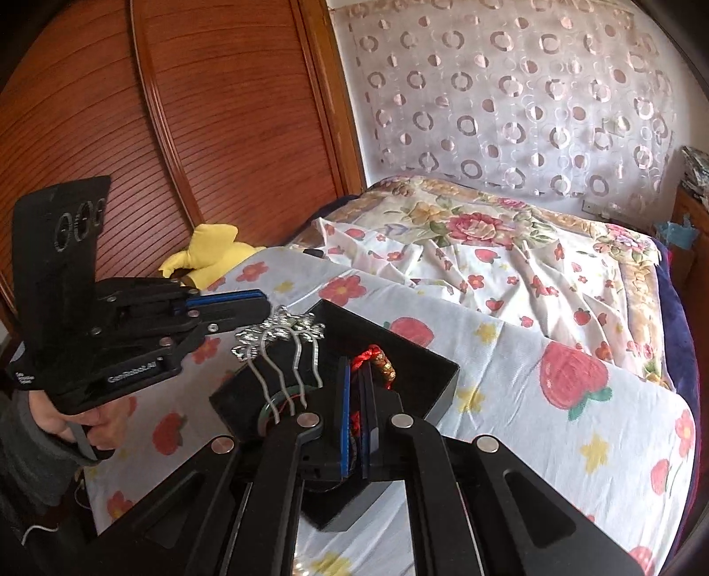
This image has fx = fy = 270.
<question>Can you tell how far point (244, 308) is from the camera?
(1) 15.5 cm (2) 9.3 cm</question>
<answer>1</answer>
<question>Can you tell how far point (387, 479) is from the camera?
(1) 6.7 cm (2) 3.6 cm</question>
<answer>1</answer>
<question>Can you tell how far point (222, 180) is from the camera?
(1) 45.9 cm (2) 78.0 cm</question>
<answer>2</answer>
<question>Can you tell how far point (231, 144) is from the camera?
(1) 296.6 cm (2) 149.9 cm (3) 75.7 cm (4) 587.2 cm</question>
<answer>3</answer>
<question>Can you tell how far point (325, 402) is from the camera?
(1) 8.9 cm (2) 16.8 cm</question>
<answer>1</answer>
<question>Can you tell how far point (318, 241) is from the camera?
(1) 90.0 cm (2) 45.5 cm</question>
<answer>1</answer>
